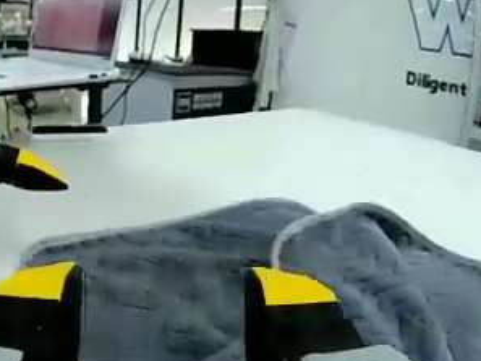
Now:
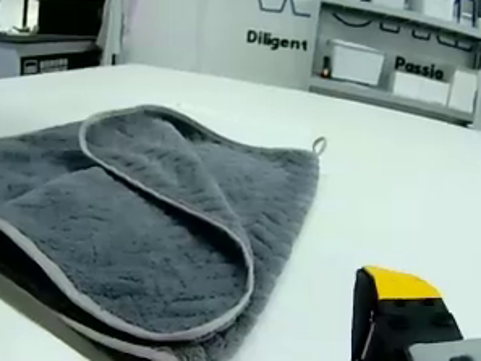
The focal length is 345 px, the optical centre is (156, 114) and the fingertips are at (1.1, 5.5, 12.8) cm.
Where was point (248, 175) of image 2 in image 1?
[465, 310]
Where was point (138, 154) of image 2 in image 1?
[348, 286]
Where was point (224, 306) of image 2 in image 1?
out of view
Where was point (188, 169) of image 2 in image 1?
[415, 319]
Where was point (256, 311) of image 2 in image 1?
out of view
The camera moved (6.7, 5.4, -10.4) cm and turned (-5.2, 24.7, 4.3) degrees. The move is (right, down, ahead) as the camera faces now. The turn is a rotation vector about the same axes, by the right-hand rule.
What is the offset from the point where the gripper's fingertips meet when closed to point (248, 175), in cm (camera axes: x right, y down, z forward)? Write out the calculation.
Match in image 1: (465, 310)
Lens distortion: too large to triangulate
Depth by eye ~ 36.3 cm
Right of the camera ~ 10.1 cm
Down from the camera ~ 6.7 cm
From the fingertips = (right, down, depth) - fingertips = (10.1, 6.7, 36.3) - (1.1, 5.5, 12.8) = (9.0, 1.2, 23.5) cm
Between the fingers? no
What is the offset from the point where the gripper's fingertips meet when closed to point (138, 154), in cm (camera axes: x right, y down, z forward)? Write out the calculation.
Match in image 1: (348, 286)
Lens distortion: too large to triangulate
Depth by eye ~ 34.6 cm
Right of the camera = (x - centre x) * depth / focal length = (138 - 156) * 34.6 / 345 = -1.8 cm
Down from the camera = (y - centre y) * depth / focal length = (154 - 114) * 34.6 / 345 = 4.0 cm
From the fingertips = (right, down, depth) - fingertips = (-1.8, 4.0, 34.6) - (1.1, 5.5, 12.8) = (-2.9, -1.5, 21.8) cm
Between the fingers? no
